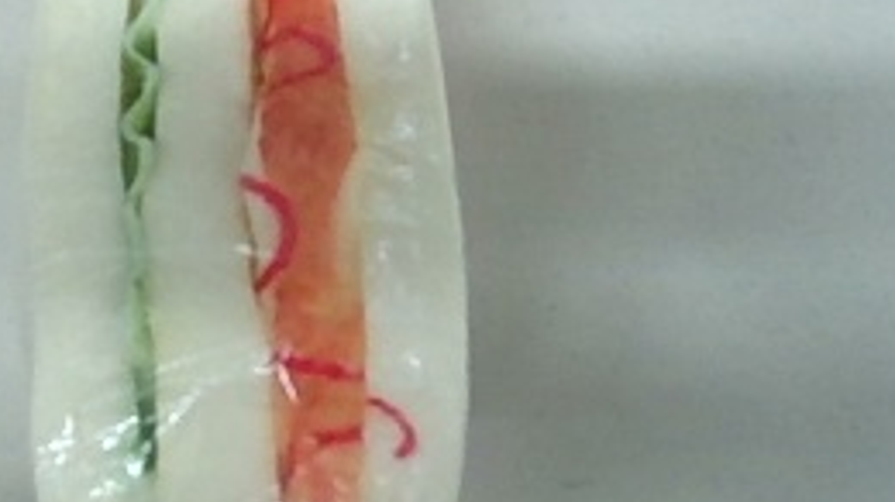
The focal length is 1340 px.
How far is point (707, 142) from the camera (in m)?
0.237
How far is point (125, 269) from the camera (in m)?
0.134
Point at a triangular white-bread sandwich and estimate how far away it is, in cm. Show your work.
Location: (249, 287)
Endpoints: (32, 415), (462, 407)
Size in pixels = sqrt((462 - 32)**2 + (415 - 407)**2) = 430 px
True size ~ 4.3 cm
Distance from the camera = focal length * true size / size in pixels = 1340 * 4.3 / 430 = 13.4 cm
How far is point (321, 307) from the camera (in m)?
0.133
